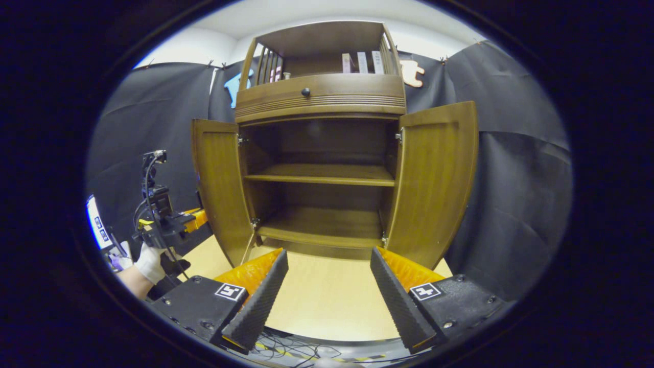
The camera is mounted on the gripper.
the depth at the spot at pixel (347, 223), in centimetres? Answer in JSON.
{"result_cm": 63.5}
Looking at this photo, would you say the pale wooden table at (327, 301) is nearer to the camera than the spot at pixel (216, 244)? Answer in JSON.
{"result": true}
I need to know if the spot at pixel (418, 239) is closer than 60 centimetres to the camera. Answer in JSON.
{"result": true}
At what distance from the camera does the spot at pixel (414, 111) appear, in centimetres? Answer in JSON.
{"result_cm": 77.5}
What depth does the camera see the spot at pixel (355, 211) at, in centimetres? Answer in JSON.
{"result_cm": 73.1}
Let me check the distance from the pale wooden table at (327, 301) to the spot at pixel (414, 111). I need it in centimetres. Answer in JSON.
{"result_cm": 110.2}
